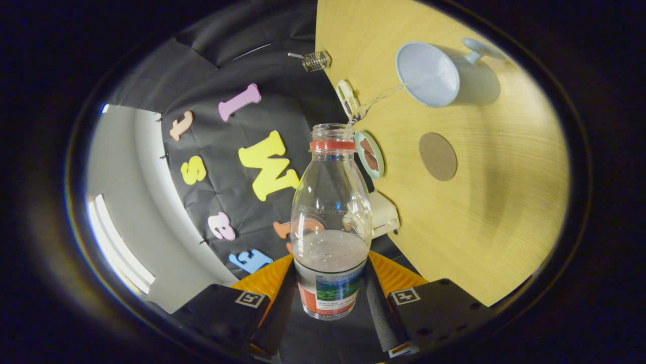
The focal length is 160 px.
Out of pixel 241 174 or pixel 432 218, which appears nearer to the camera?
pixel 432 218

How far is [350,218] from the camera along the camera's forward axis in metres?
0.099

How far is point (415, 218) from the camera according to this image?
41.2cm

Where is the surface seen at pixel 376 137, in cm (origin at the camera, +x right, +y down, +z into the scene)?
(14.8, -16.1, 45.7)

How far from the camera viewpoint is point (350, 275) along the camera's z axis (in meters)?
0.099

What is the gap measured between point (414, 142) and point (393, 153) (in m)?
0.103

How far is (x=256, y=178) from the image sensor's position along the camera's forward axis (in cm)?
81.9

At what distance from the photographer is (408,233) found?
0.479 meters

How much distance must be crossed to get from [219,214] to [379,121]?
1030 millimetres

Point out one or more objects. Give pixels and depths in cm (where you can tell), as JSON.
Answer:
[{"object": "small round dish", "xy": [370, 154], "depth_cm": 52.7}, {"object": "wooden table", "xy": [479, 213]}, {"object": "bottle", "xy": [330, 222], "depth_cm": 9.7}, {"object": "cup", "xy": [428, 75]}]

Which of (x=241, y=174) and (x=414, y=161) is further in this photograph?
(x=241, y=174)

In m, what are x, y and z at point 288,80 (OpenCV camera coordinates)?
(-0.220, -0.676, 0.716)

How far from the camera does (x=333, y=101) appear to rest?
0.766 meters

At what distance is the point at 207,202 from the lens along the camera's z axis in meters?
0.831

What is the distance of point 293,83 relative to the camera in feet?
2.378

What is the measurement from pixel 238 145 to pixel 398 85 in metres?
0.834

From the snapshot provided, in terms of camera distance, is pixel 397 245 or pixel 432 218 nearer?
pixel 432 218
